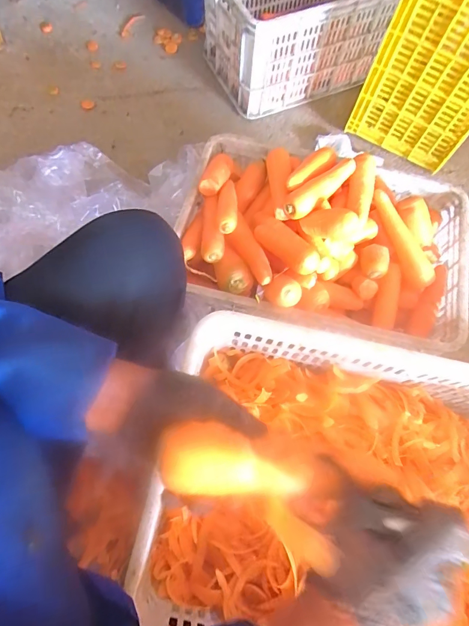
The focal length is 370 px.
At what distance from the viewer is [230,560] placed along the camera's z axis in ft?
1.727

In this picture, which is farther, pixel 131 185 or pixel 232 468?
pixel 131 185

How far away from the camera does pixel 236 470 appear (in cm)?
29.6

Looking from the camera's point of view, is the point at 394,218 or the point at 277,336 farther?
the point at 394,218

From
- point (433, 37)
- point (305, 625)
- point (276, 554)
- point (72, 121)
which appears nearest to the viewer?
point (305, 625)

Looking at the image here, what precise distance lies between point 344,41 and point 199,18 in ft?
1.881

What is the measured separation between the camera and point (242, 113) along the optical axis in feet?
3.749

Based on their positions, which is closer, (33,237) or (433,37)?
(33,237)

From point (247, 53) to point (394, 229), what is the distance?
2.160 feet

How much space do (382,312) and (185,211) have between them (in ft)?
1.376

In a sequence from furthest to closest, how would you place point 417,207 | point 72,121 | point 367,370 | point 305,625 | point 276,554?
point 72,121 > point 417,207 > point 367,370 > point 276,554 > point 305,625

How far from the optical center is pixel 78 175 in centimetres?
84.8

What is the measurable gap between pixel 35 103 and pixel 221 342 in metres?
1.087

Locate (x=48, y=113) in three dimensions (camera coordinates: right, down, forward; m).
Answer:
(-0.592, -0.631, 1.169)

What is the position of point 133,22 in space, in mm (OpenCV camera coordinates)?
(-339, -959, 1233)

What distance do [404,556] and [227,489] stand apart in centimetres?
13.8

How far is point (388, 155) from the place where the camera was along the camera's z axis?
1.140m

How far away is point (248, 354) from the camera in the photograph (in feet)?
2.248

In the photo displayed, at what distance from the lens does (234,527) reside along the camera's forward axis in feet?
1.743

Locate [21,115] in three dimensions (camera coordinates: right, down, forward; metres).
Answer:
(-0.662, -0.611, 1.142)

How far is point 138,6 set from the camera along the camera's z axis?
1280mm

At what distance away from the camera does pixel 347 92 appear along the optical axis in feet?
3.968

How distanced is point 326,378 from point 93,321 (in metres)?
0.417
